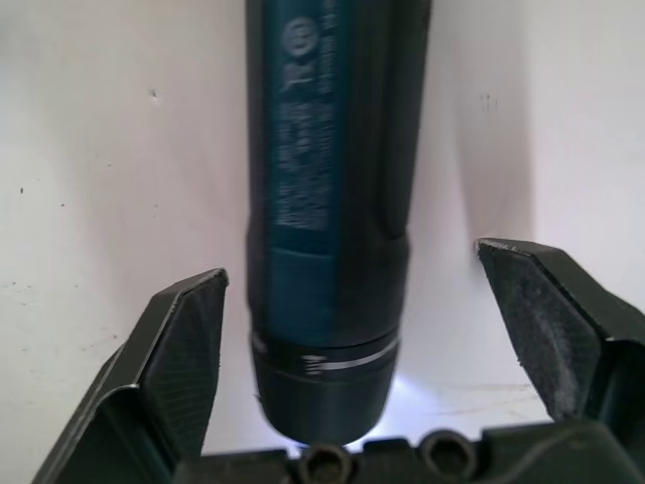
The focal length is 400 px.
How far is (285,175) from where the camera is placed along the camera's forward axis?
0.251ft

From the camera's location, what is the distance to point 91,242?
129mm

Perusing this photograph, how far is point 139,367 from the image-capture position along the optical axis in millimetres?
64

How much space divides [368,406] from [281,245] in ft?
0.15

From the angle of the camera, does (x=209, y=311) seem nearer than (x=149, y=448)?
No

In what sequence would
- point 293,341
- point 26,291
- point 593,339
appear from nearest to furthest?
point 593,339 < point 293,341 < point 26,291

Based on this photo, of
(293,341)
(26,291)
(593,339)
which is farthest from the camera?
(26,291)

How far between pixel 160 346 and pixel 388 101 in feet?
0.20

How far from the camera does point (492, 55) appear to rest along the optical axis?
3.63 inches

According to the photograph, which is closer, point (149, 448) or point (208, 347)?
point (149, 448)

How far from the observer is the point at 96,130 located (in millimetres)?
115

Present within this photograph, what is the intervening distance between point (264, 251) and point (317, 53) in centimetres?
4.1

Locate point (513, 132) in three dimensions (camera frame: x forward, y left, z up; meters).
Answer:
(0.097, -0.047, 0.027)

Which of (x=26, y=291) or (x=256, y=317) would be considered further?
(x=26, y=291)

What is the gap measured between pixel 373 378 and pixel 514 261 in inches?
1.66

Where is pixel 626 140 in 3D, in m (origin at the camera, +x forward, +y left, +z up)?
(0.095, -0.074, 0.024)

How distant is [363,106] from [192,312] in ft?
0.18

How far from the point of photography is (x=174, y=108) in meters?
0.11

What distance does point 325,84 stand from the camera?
0.233ft

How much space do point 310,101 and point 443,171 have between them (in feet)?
0.15

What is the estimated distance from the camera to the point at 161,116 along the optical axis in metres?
0.11

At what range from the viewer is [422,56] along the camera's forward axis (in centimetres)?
8.1

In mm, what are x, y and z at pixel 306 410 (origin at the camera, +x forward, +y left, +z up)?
(95, 4, -41)
